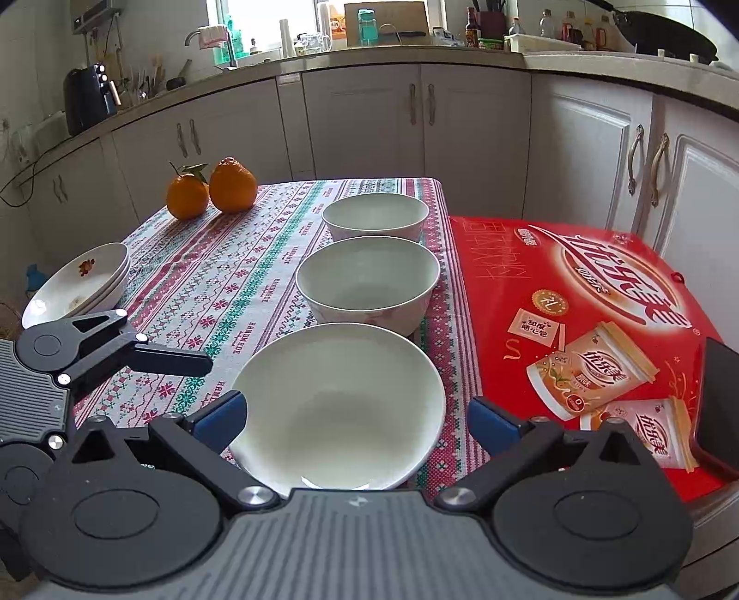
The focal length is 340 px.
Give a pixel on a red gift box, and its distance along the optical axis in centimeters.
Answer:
(578,323), 28.0 centimeters

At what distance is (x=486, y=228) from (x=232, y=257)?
0.331m

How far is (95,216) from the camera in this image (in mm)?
1232

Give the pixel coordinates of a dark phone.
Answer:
(721, 397)

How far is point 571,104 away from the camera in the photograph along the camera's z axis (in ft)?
2.090

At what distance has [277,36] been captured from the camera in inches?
46.75

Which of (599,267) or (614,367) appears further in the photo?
(599,267)

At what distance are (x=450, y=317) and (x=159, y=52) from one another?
191.1 centimetres

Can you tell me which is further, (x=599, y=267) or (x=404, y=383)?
(x=599, y=267)

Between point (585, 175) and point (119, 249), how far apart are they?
37.89 inches

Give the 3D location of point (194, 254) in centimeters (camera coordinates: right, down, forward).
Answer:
(-22.1, -8.5, 42.6)

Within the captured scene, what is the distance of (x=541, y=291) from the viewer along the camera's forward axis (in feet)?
1.049

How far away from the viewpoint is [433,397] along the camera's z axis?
0.513ft

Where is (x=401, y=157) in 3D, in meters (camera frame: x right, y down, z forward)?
(0.149, -0.540, 1.071)

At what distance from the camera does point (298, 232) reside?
1.454ft

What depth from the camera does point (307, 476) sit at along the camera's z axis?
0.511ft

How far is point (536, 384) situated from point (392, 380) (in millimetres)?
128

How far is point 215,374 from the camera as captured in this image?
0.257 metres

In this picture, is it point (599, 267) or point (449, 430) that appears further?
point (599, 267)
